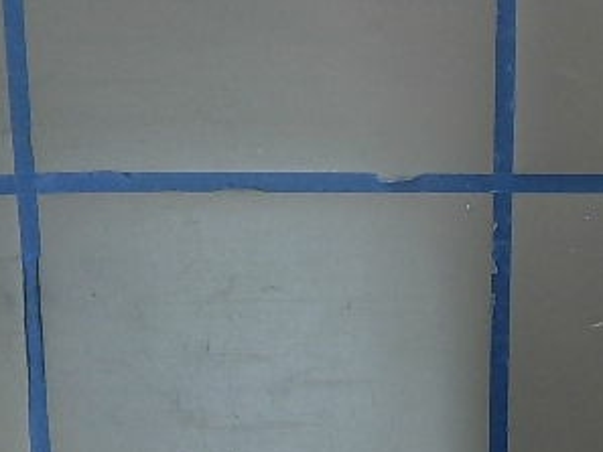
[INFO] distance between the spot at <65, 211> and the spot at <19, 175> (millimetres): 29
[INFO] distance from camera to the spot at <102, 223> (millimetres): 503
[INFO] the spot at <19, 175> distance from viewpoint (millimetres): 505
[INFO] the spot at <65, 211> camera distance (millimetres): 504
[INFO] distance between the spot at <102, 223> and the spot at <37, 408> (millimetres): 104
